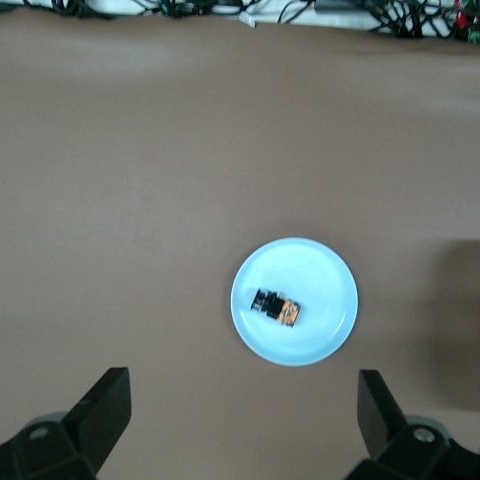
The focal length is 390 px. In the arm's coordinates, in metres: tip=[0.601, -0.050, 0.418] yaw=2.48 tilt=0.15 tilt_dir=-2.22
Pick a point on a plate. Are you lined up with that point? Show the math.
Plate: at (321, 329)
Going straight down, the gripper lands at: (262, 305)
Offset right in the picture ≈ 0.087 m
Offset up in the picture ≈ -0.040 m
Picture right, in the arm's axes = (cos(yaw), sin(yaw)) = (cos(2.48), sin(2.48)) = (-0.789, 0.614)
Picture up, in the arm's axes = (-sin(yaw), cos(yaw)) = (-0.614, -0.789)
Move = offset right × picture right + offset up × picture up = 0.087 × (-0.789, 0.614) + (-0.040) × (-0.614, -0.789) = (-0.044, 0.085) m
New position = tip + move = (0.601, -0.050) + (-0.044, 0.085) = (0.557, 0.035) m
Length of the move = √((-0.044)² + 0.085²) = 0.096 m
Lined up (within 0.02 m)? 0.096 ≥ 0.02, so no
